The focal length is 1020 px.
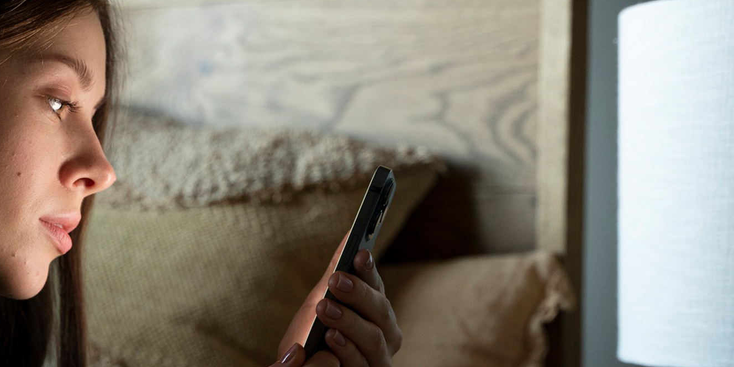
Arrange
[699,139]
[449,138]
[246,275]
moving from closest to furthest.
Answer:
[699,139]
[246,275]
[449,138]

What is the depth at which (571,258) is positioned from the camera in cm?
152

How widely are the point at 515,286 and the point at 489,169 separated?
23 centimetres

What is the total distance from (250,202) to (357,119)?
12.0 inches

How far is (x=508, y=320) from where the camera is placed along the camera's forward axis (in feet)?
4.47

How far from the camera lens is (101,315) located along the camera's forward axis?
1296 mm

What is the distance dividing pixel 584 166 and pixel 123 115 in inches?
29.5

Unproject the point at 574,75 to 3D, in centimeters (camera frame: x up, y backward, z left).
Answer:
(16, -151, -30)

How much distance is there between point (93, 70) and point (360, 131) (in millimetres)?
836

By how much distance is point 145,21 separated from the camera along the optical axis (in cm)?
179

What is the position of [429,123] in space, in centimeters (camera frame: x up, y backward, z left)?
(9, -159, -10)

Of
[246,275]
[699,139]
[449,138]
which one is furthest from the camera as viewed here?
[449,138]

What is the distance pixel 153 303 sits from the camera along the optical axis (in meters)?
1.30

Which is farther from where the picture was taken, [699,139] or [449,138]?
[449,138]

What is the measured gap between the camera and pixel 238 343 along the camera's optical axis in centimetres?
132

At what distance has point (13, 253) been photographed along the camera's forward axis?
75cm

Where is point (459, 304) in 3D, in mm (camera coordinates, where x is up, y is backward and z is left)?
(-164, -1378, -124)

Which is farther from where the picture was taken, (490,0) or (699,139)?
(490,0)

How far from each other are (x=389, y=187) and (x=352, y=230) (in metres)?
0.04

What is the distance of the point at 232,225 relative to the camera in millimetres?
1362

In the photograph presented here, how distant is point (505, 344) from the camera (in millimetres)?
1357

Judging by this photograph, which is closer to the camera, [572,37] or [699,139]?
[699,139]

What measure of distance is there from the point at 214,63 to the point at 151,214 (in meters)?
0.43
